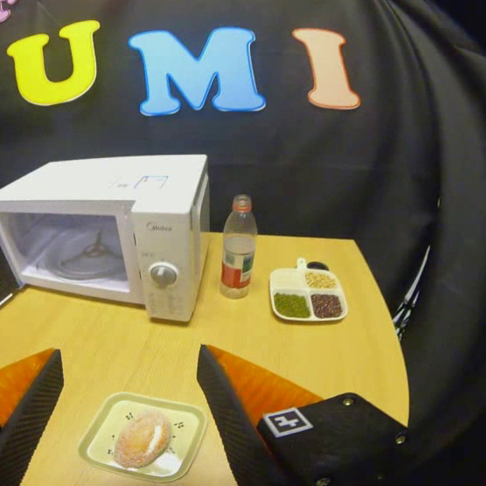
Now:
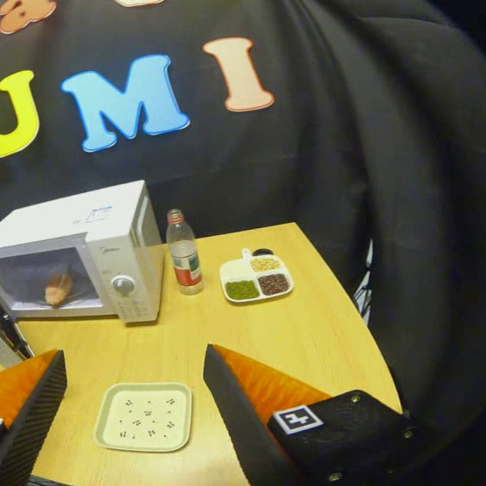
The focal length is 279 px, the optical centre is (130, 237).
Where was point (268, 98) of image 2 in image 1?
[354, 100]
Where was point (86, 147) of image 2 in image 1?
[144, 109]
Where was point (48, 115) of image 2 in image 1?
[108, 69]
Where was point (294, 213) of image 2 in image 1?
[355, 230]
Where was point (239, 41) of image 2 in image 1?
[332, 36]
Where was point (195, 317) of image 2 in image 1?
[233, 327]
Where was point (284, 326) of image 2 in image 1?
[329, 357]
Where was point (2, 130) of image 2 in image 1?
[53, 77]
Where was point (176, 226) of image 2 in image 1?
[240, 216]
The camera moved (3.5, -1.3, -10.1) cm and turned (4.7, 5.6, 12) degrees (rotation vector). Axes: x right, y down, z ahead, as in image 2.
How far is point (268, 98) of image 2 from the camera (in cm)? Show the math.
Match in image 1: (354, 100)
Lens distortion: too large to triangulate
Depth ≈ 64.0 cm
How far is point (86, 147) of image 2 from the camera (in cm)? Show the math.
Match in image 1: (144, 109)
Lens distortion: too large to triangulate
Depth ≈ 79.0 cm
